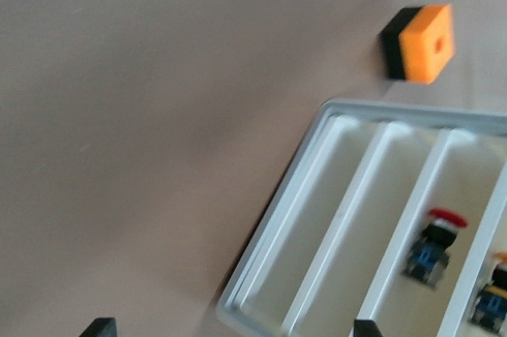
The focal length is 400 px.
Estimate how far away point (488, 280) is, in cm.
35.1
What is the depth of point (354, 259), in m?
0.404
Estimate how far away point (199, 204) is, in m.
0.396
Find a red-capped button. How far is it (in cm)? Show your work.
Pixel: (436, 243)
Edges: (417, 280), (450, 213)
Apparent size = √((450 − 417)² + (280 − 213)²) = 75 px
Actual size ≈ 7.6 cm
Depth = focal length × actual size ÷ apparent size = 400 × 7.6 ÷ 75 = 40.5 cm
